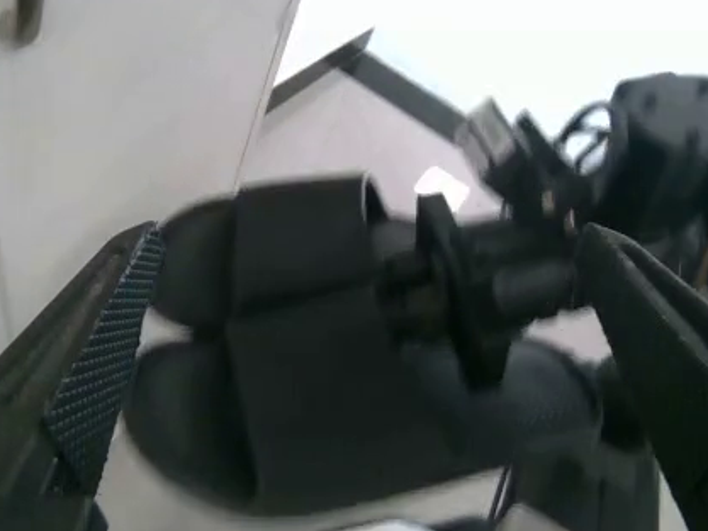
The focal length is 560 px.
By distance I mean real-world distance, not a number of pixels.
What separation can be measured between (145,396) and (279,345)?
0.243 feet

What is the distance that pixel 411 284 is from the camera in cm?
30.8

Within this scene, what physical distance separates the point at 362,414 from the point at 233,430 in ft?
0.220

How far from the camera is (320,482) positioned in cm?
27.4

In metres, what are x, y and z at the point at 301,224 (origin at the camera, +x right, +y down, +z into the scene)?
(-0.028, -0.022, 0.293)

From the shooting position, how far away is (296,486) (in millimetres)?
272

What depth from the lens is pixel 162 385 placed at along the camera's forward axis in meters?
0.288

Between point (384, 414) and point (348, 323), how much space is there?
0.166 feet

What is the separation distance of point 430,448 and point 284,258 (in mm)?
122

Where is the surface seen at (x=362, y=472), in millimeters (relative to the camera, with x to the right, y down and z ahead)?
(4, 102, 275)

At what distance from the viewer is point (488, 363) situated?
28.2 centimetres

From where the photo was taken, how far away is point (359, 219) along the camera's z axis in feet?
0.968

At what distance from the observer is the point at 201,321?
0.986ft

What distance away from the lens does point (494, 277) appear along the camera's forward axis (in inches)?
10.56

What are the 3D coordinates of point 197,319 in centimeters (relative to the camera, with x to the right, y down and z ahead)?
(-8.6, 3.0, 30.0)

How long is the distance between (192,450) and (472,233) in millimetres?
178

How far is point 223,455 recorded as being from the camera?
280mm

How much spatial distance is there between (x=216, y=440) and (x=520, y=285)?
170mm
